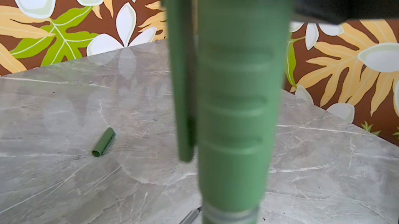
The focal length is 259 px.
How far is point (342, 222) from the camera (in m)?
0.38
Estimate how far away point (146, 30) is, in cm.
74.3
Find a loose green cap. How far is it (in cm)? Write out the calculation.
Position in the image: (104, 142)
Endpoints: (95, 156), (113, 130)
Size in pixels = sqrt((113 - 95)^2 + (156 - 130)^2) = 32 px
True size ≈ 5.1 cm
Depth = focal length * true size / size in pixels = 259 * 5.1 / 32 = 41.3 cm
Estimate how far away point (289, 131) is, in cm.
54.0
